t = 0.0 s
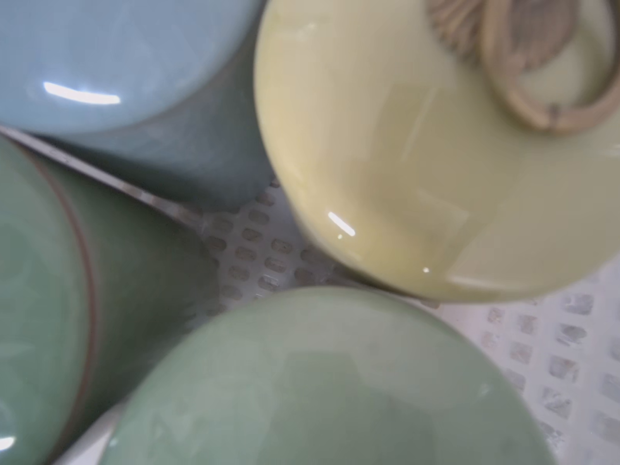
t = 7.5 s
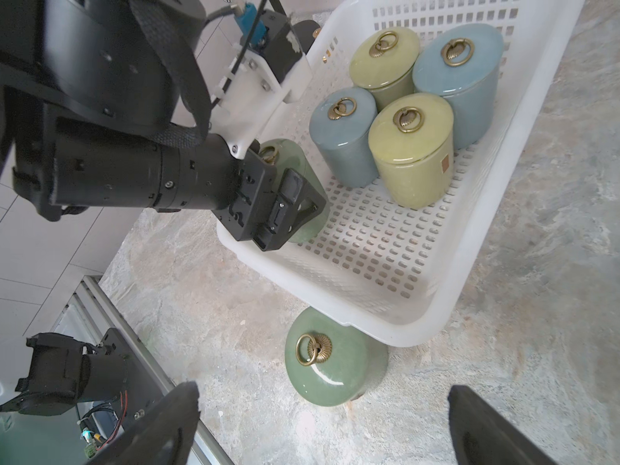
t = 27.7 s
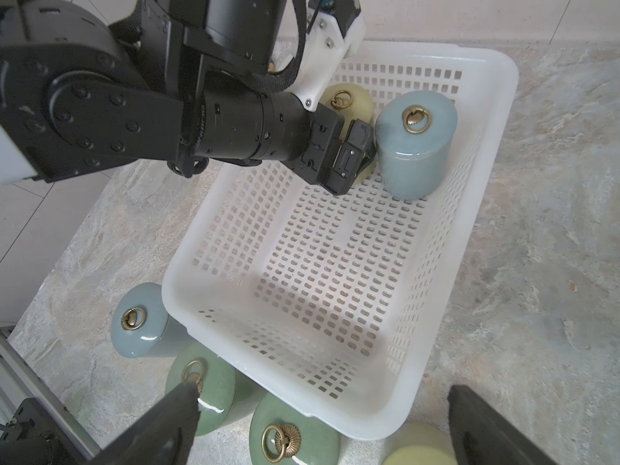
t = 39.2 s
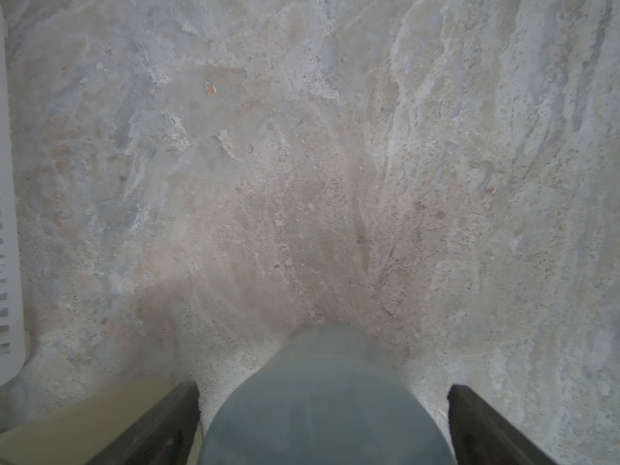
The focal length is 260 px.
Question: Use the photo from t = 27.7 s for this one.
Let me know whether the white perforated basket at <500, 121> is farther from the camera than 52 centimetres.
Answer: nope

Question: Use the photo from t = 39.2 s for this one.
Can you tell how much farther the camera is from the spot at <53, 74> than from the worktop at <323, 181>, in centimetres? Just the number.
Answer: 4.3

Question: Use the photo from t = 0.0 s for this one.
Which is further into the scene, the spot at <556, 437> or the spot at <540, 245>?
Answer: spot at <556, 437>

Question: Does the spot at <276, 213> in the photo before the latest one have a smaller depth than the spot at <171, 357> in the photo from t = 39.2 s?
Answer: nope

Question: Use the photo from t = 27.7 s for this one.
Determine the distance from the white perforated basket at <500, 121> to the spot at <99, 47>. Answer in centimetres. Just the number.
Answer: 28.4

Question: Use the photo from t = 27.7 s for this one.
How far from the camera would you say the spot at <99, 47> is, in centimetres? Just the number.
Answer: 12.9

